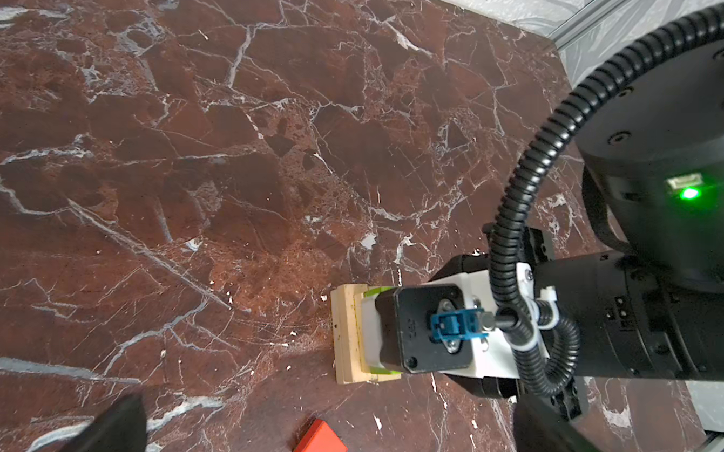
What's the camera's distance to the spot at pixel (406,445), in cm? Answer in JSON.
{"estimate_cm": 34.5}

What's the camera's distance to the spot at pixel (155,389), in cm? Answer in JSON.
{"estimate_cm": 25.1}

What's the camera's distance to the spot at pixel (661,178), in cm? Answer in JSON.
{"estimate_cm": 11.7}

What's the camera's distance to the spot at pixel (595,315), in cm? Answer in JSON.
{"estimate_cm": 18.0}

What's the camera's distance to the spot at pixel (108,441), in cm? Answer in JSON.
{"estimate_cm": 7.7}

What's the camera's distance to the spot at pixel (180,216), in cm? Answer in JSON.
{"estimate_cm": 29.1}

